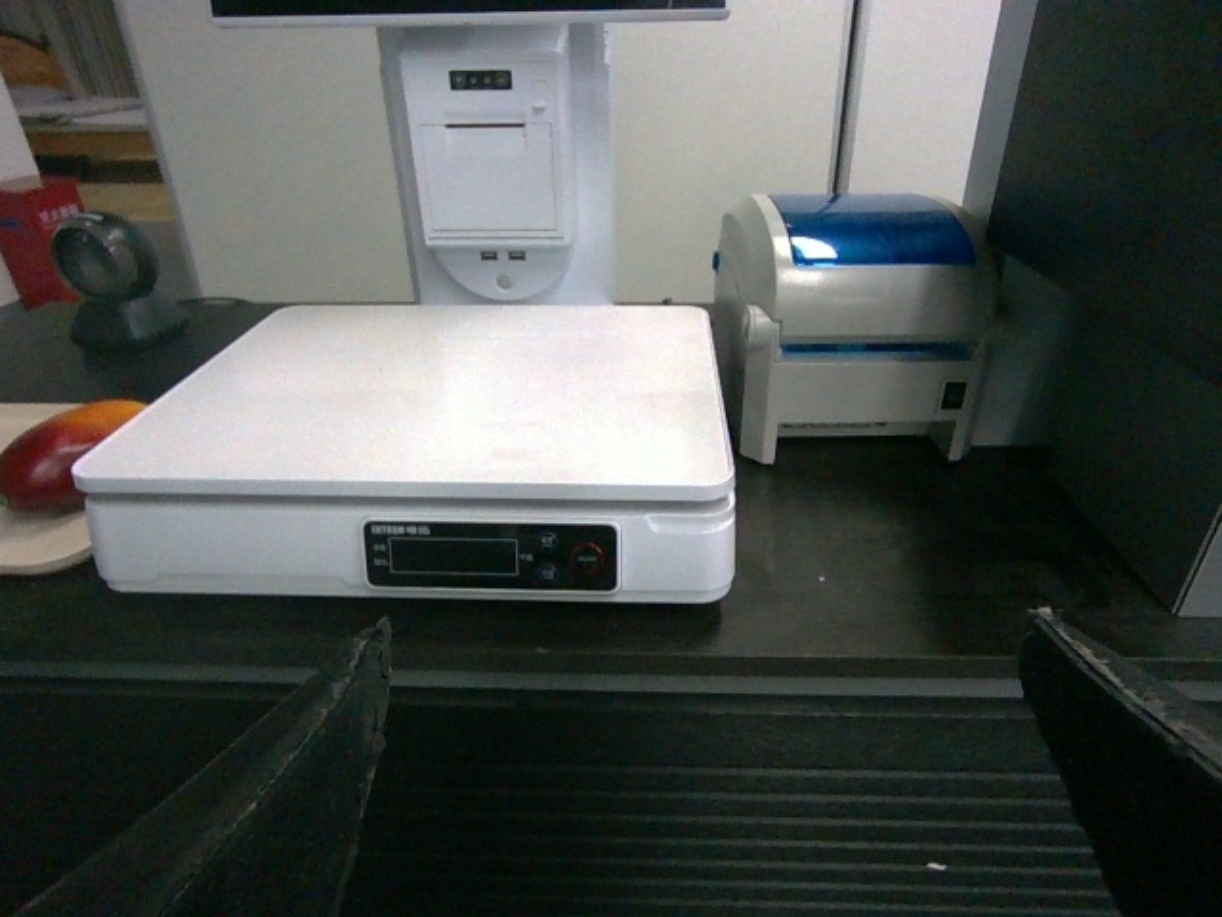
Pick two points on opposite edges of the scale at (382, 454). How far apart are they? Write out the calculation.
Real span ≈ 35.2 cm
Edges: (86, 454), (730, 454)
Span in the image = 730 − 86 = 644 px
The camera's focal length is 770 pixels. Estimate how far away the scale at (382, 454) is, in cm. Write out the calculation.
Distance from the camera = focal length × real span ÷ span in the image = 770 × 35.2 ÷ 644 = 42.1 cm
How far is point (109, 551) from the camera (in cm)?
41.6
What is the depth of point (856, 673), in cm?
41.2
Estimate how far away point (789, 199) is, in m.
0.589
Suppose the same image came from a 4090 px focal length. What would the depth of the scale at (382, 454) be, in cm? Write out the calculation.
Distance from the camera = focal length × real span ÷ span in the image = 4090 × 35.2 ÷ 644 = 223.6 cm
